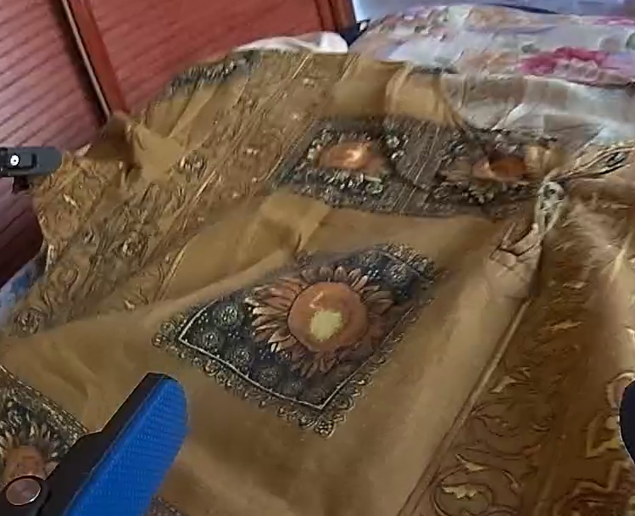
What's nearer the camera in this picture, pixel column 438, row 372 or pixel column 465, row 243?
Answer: Pixel column 438, row 372.
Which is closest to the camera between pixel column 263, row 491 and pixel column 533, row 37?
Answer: Pixel column 263, row 491.
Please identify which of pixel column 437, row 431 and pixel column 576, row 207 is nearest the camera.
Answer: Pixel column 437, row 431.
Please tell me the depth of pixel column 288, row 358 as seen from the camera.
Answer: 21.8 centimetres.
